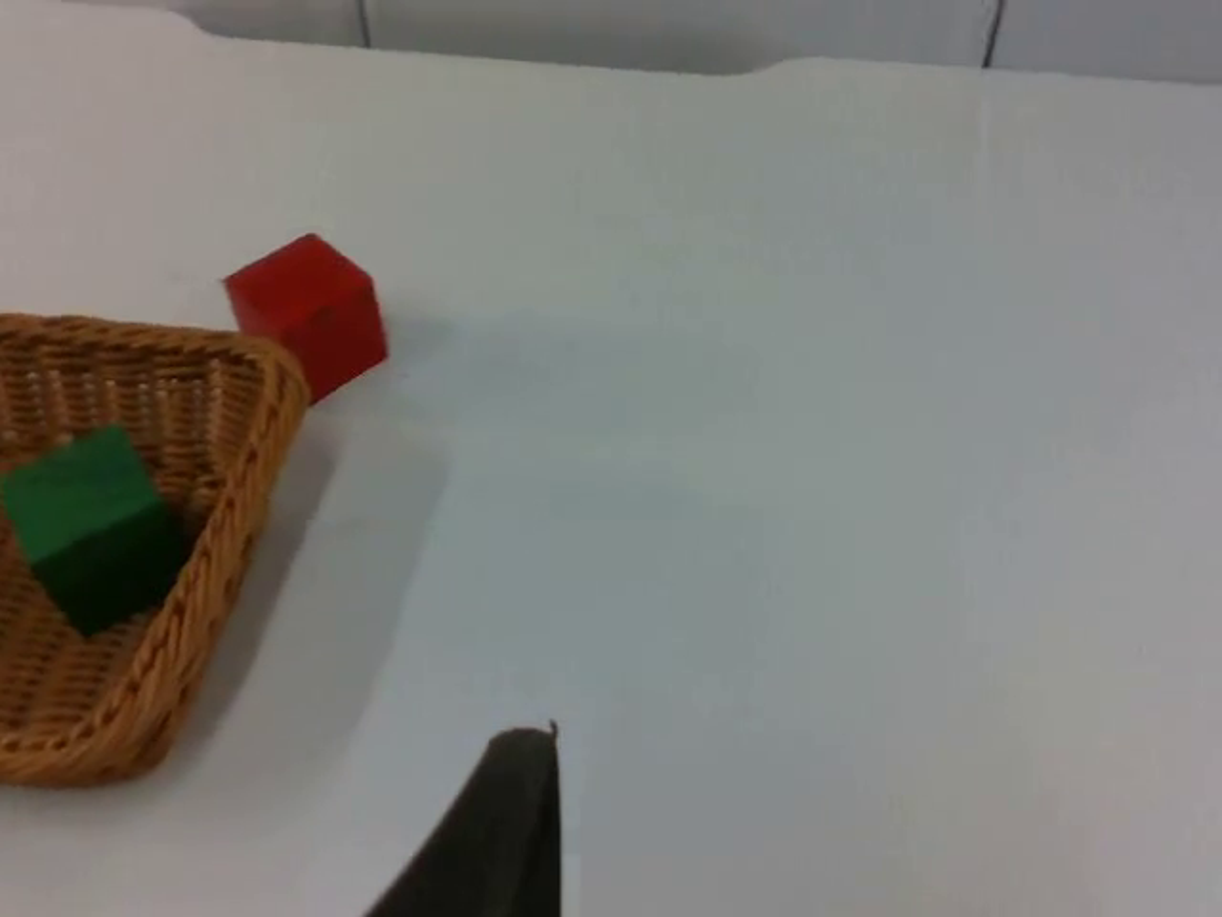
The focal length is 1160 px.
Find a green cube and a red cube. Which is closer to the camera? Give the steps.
Green cube: at (100, 535), depth ~ 42.3 cm
Red cube: at (302, 297), depth ~ 52.1 cm
Compare the depths: 42.3 < 52.1
Closer to the camera: green cube
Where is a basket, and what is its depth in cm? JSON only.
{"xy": [210, 402], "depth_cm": 48.8}
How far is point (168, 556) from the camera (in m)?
0.448
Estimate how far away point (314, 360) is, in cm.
53.1
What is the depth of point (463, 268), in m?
0.610
